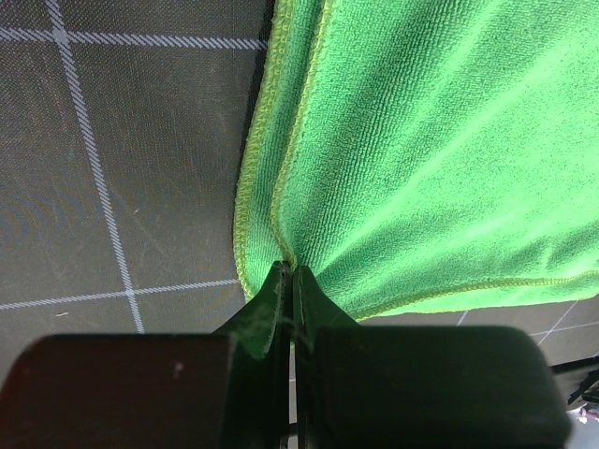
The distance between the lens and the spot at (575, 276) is 23.9 centimeters.
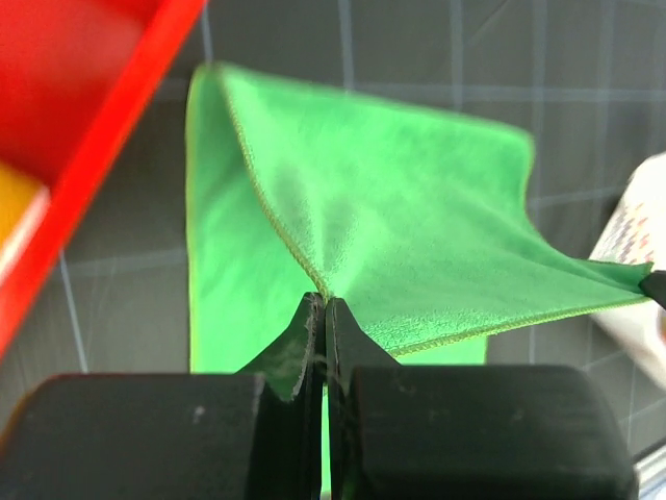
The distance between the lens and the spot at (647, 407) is 59.2 centimeters.
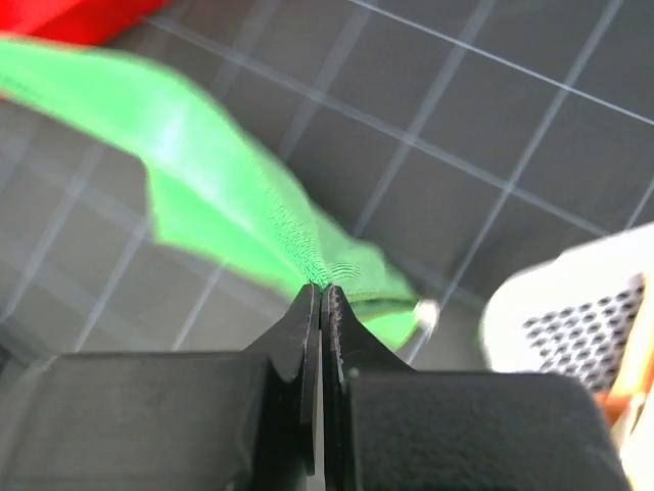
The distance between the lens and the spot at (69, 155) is 47.4 centimeters.
